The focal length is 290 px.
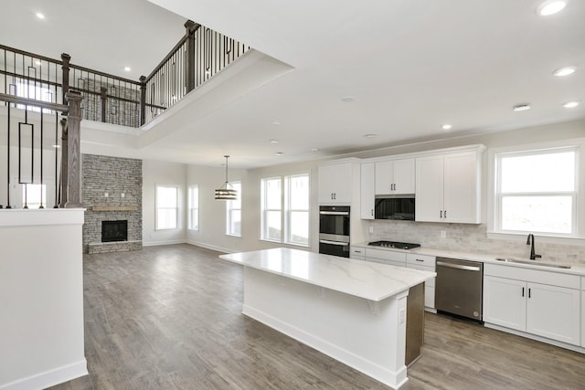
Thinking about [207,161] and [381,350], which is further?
[207,161]

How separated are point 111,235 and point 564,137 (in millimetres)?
11058

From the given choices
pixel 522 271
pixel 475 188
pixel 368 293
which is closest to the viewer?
pixel 368 293

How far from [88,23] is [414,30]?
22.2 ft

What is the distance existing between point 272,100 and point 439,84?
1504 mm

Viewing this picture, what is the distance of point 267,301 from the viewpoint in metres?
3.74

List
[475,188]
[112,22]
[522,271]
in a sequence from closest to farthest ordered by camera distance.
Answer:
[522,271] < [475,188] < [112,22]

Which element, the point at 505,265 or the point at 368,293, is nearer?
the point at 368,293

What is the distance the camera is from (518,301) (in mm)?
3428

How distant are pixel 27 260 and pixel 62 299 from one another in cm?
44

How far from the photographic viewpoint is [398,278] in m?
2.78

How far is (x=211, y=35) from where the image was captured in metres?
4.60

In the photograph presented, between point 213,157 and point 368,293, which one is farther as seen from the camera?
point 213,157

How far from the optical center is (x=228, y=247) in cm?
896

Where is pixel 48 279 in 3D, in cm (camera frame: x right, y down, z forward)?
(-211, 73, 251)

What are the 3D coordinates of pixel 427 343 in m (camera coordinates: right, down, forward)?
(1.50, 1.66, 3.23)

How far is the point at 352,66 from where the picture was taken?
7.18 ft

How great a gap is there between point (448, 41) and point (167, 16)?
18.5 ft

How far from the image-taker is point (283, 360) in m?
2.86

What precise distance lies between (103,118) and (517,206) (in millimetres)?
7975

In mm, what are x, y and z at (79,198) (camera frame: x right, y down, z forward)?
(-2018, 35, 2738)

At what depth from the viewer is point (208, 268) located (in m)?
6.81

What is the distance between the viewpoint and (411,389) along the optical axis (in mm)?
2424
